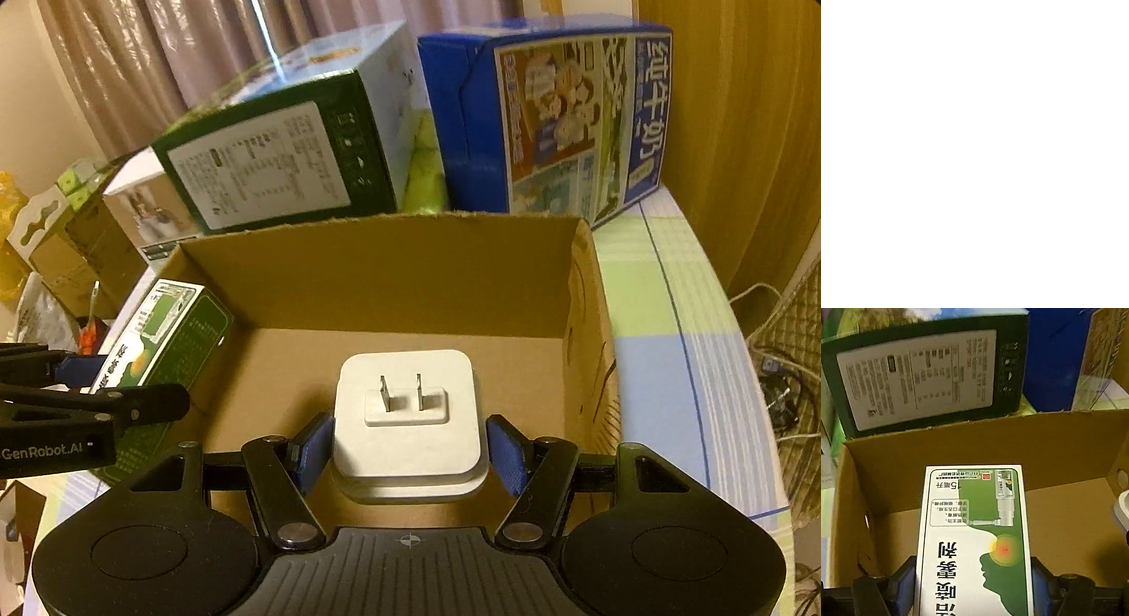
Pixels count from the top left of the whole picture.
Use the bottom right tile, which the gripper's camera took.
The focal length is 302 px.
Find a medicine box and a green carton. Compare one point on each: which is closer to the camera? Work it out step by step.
Medicine box: pixel (975, 552), depth ≈ 14.1 cm
Green carton: pixel (922, 371), depth ≈ 27.5 cm
Depths: 14.1 < 27.5
Closer: medicine box
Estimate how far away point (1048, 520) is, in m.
0.374
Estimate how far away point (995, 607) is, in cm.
12.6
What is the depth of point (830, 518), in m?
0.372
